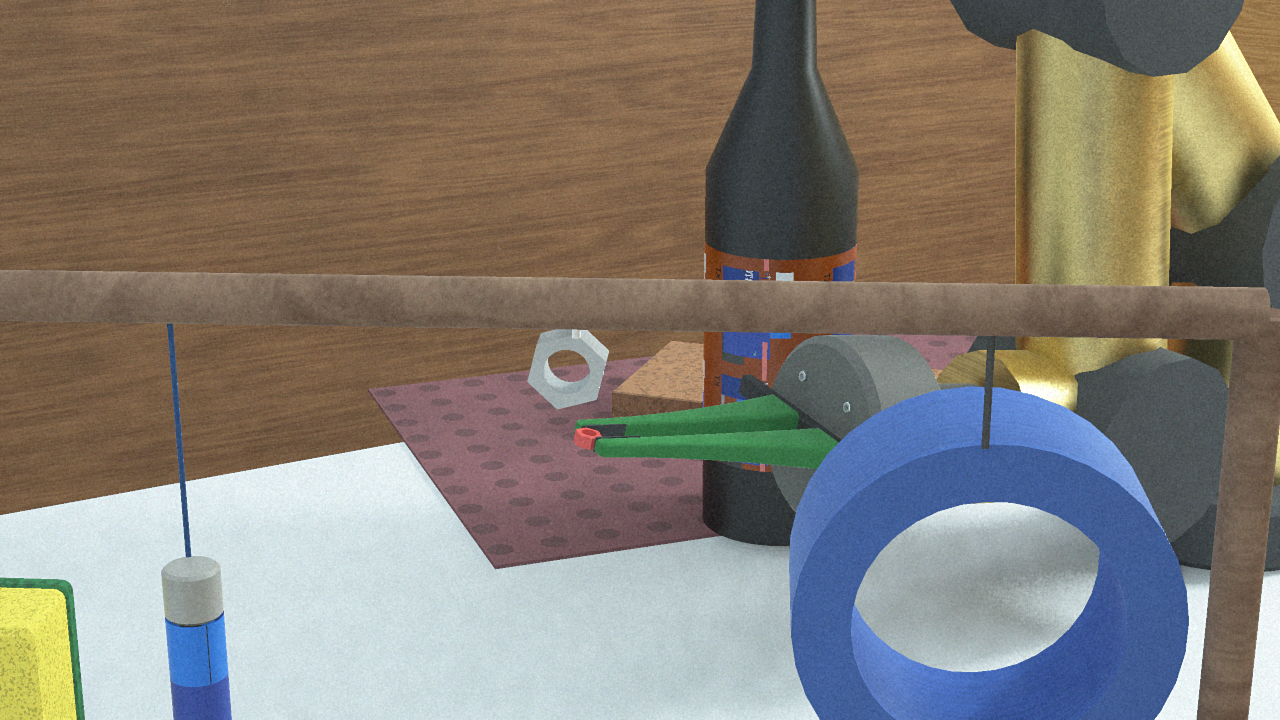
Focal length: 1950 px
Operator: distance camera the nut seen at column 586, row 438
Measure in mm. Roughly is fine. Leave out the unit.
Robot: 775
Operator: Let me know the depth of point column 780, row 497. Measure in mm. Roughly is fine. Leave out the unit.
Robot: 981
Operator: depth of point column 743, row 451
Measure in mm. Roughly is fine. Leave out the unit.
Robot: 797
